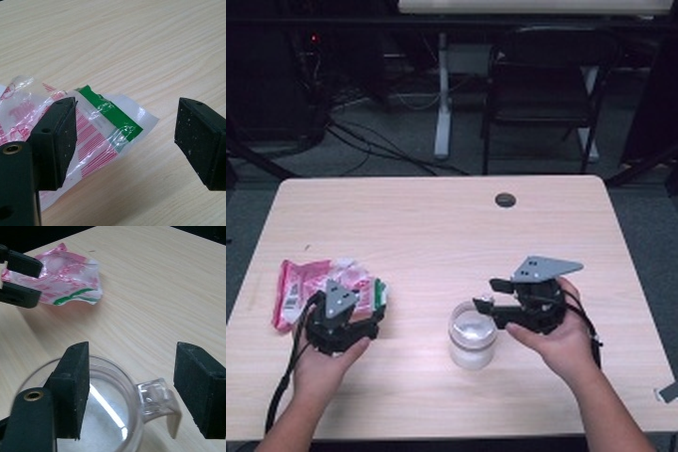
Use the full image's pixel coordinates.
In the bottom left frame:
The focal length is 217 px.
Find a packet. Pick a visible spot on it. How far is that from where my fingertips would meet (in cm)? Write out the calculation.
Where the fingertips would meet: pixel (131, 357), depth ≈ 11.2 cm
Packet: pixel (62, 275), depth ≈ 33.9 cm
Ahead = object depth − fingertip depth = 33.9 − 11.2 = 22.7 cm
Right of the fingertips ≈ -9.0 cm
Down from the fingertips ≈ -11.6 cm
Total distance = √(ahead² + right² + down²) = √(22.7² + (-9.0)² + (-11.6)²) = 27.0 cm
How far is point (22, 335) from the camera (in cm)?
31.5
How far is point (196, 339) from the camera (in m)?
0.290
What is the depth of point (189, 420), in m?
0.219
